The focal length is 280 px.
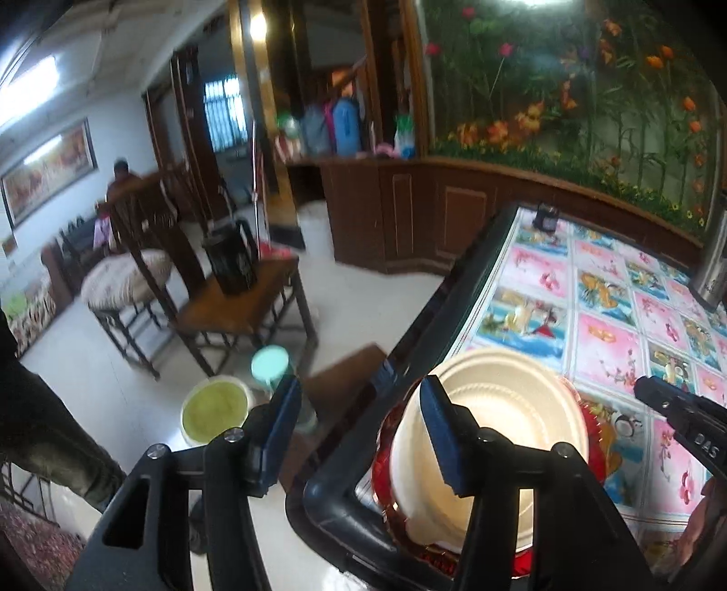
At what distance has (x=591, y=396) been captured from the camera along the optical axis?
0.230 meters

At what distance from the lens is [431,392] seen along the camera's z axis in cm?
10.4

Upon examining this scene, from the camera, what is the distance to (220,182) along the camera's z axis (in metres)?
3.017

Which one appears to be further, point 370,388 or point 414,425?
point 370,388

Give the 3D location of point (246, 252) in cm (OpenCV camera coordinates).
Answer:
(-40.3, -19.7, 92.6)

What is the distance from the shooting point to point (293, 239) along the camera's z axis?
2115 mm

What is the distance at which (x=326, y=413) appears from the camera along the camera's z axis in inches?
21.38

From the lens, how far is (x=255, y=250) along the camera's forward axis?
1.009 meters

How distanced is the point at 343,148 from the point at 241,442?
1.687 m

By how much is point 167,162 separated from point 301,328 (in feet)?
13.821

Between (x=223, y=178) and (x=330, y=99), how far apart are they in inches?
100.74

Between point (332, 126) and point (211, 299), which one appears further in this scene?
point (332, 126)

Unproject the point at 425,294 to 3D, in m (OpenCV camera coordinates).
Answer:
(0.374, -0.077, 1.568)

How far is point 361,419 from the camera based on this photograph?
262mm

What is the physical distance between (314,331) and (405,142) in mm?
1084

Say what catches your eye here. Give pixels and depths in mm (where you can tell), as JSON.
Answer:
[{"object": "red scalloped plate", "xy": [590, 418]}, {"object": "bin", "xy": [213, 409], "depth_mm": 700}, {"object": "mint-lidded bottle", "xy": [272, 363], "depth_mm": 410}, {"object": "cream disposable bowl", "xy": [505, 423], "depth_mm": 189}]

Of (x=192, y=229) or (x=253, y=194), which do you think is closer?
(x=253, y=194)

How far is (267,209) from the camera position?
2093 millimetres
